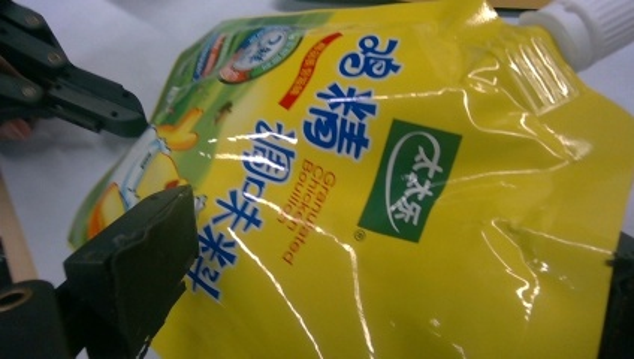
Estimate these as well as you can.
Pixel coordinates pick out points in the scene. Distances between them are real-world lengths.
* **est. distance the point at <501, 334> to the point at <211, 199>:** 92 mm
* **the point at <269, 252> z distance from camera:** 100 mm
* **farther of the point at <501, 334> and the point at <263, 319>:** the point at <263, 319>
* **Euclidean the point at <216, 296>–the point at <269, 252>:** 22 mm
